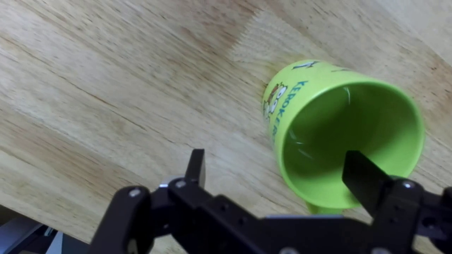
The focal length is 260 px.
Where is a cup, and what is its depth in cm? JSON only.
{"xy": [338, 131], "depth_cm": 23.7}
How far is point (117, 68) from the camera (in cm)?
23.2
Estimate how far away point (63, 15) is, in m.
0.22
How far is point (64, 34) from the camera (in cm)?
22.2
